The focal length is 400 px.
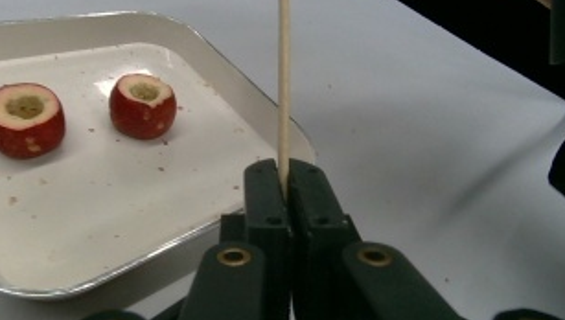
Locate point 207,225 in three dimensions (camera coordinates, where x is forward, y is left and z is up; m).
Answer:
(0.144, 0.028, -0.024)

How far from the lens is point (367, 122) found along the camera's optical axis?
0.879 feet

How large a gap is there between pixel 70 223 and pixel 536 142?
328 mm

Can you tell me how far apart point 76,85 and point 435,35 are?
0.364 meters

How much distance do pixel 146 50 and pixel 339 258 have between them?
20.9 centimetres

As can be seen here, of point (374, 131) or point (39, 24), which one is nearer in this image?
point (39, 24)

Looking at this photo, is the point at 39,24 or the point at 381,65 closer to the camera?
the point at 39,24

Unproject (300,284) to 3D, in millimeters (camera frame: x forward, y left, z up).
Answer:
(78, -3, -24)

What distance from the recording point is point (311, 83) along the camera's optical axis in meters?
0.280

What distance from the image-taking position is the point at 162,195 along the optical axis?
164 mm

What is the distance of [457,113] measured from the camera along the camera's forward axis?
0.318 meters

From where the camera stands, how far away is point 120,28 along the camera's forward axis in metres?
0.229

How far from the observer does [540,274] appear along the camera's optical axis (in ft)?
0.707

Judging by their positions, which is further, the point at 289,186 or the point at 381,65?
the point at 381,65

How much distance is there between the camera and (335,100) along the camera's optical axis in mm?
274

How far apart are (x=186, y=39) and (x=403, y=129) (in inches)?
5.99

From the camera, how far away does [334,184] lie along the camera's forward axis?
0.696 feet

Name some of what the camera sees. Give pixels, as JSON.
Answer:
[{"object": "wooden skewer", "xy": [284, 61]}]
